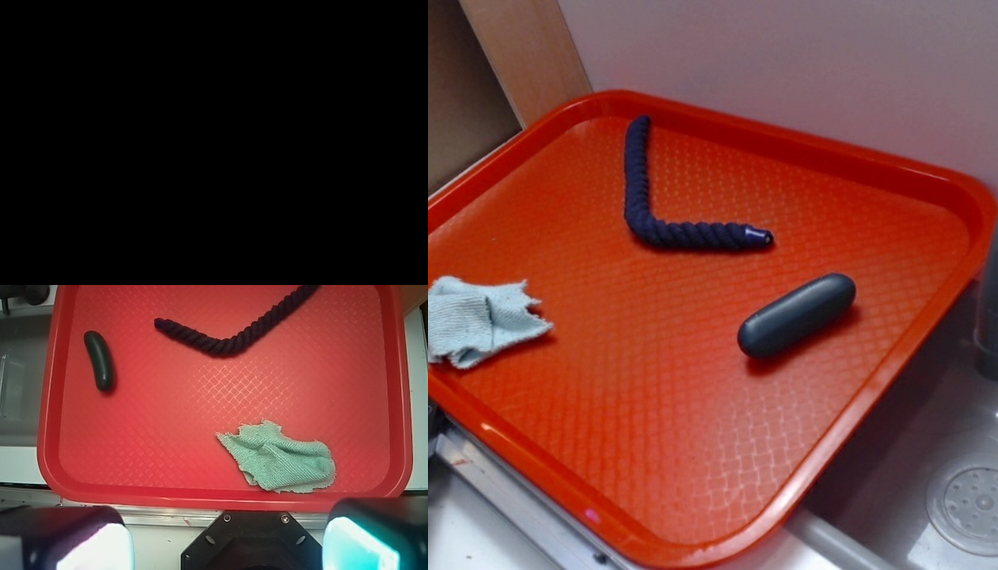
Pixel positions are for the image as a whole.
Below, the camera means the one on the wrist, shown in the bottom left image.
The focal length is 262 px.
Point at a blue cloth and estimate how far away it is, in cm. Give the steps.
Location: (276, 458)
Endpoints: (217, 435), (332, 482)
Size in pixels = sqrt((332 - 217)^2 + (482 - 435)^2) = 124 px
Actual size ≈ 12.8 cm
Distance = focal length * actual size / size in pixels = 262 * 12.8 / 124 = 27.0 cm
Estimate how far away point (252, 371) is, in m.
0.283
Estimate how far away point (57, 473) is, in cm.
27.4
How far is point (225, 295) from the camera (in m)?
0.292
